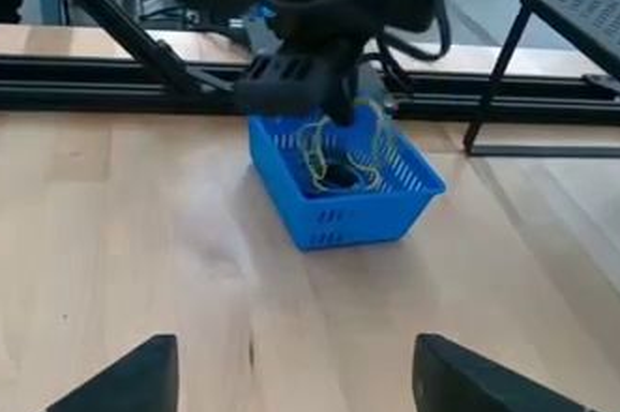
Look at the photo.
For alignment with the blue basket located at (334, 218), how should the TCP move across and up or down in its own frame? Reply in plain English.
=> You'd move 50mm to the right and 69mm down.
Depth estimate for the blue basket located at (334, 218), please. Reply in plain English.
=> The blue basket is at a depth of 428mm.
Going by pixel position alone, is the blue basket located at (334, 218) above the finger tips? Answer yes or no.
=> Yes.
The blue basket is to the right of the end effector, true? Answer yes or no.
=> Yes
